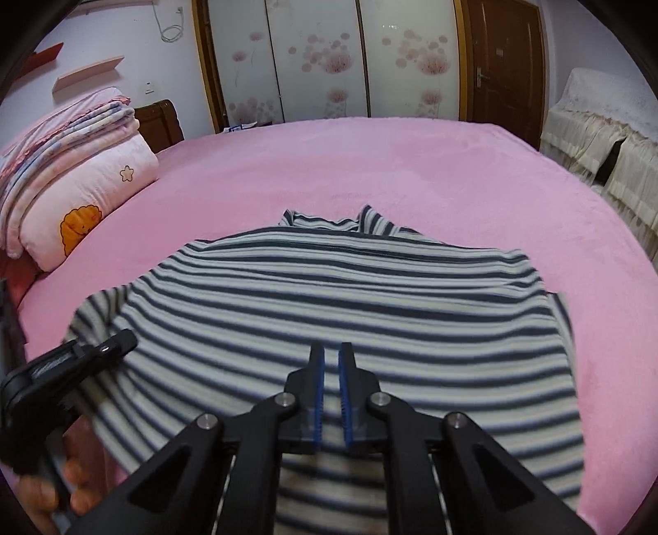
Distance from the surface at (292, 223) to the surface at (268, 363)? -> 186 millimeters
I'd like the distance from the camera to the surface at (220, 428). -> 64 millimeters
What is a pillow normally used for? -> It supports the head while someone sleeps or rests.
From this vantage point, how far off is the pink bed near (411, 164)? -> 477 millimeters
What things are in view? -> Bed, striped shirt, pillow, folded bedding, wardrobe, door, shelves, gripper
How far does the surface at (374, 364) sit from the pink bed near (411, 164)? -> 460 millimeters
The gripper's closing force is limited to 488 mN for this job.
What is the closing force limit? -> The closing force limit is 488 mN.
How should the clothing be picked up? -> Pinch the fabric gently, without snagging it
